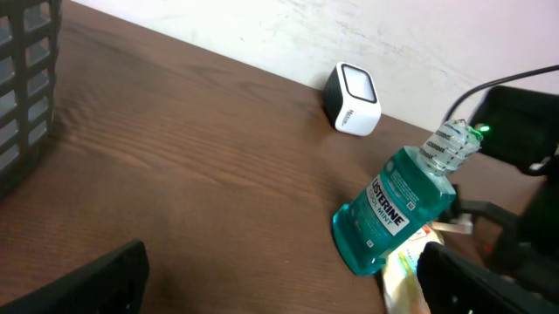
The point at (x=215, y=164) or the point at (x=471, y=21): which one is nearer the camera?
The point at (x=215, y=164)
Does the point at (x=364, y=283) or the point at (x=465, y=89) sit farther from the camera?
The point at (x=465, y=89)
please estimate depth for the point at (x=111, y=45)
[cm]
43.6 cm
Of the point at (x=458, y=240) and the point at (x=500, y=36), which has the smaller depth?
The point at (x=458, y=240)
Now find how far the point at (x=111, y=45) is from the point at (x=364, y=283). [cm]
48.7 cm
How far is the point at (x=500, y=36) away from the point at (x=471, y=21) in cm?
8.4 cm
